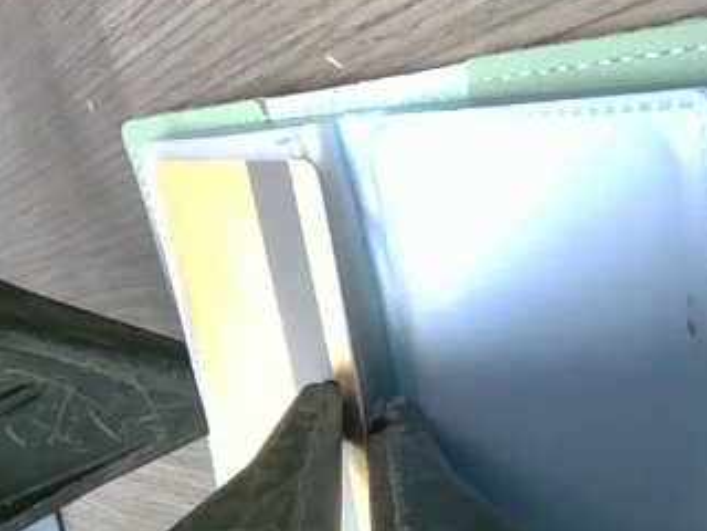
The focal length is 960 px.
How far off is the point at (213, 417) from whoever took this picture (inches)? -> Roughly 7.3 inches from the viewpoint.
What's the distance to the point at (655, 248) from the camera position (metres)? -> The point at (655, 248) sits about 0.100 metres away.
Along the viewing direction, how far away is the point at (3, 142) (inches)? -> Estimated at 11.3 inches.
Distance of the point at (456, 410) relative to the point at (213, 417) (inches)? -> Roughly 2.7 inches in a straight line.
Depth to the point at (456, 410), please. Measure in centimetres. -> It's about 13.2 centimetres away.
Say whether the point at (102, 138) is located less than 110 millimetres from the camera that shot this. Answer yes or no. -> No
